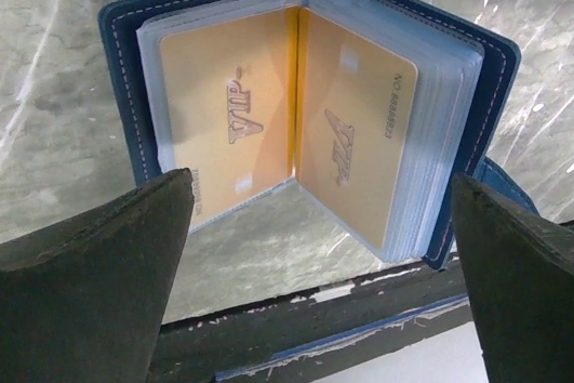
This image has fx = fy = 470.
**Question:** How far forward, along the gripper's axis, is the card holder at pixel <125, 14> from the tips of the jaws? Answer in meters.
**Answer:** 0.026 metres

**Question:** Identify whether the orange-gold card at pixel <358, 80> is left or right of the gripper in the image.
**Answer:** right

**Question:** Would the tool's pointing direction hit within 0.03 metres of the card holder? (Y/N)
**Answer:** N

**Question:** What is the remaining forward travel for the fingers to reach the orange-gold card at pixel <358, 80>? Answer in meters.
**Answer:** 0.028 metres

